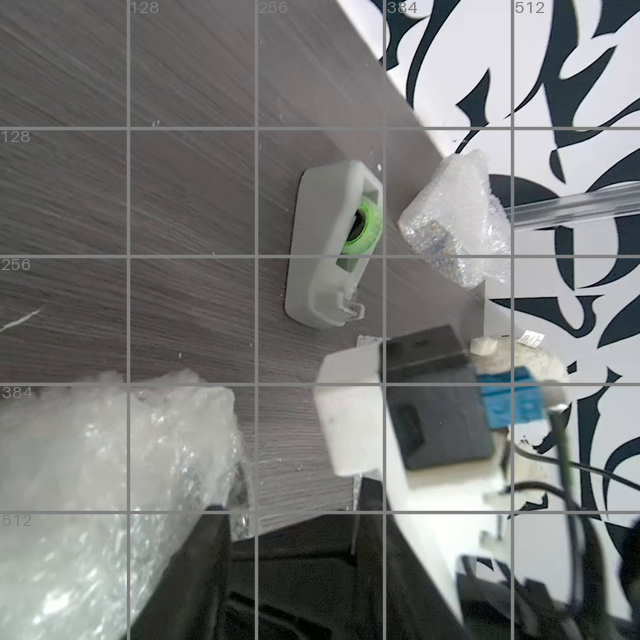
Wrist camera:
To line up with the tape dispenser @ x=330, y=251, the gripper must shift right.
